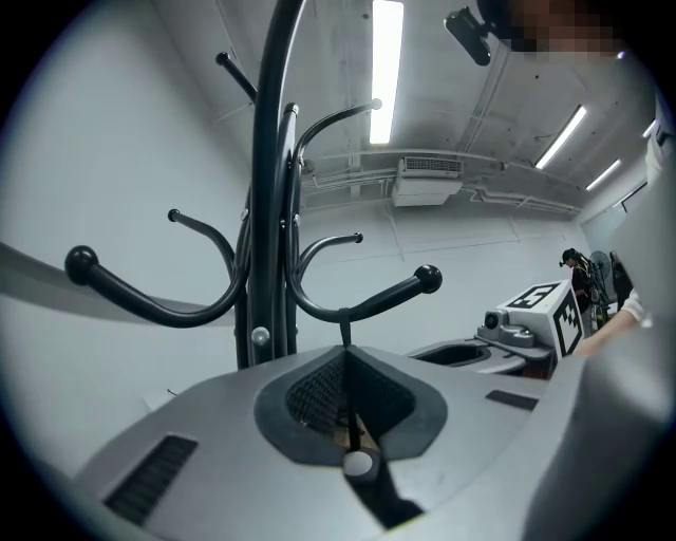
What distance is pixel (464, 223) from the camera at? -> 233 centimetres
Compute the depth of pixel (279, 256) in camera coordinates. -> 13 centimetres
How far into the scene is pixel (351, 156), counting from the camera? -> 178 centimetres
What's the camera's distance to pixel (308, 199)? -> 252 centimetres
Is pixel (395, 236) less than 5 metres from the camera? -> yep
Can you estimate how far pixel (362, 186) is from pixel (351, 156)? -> 78 centimetres
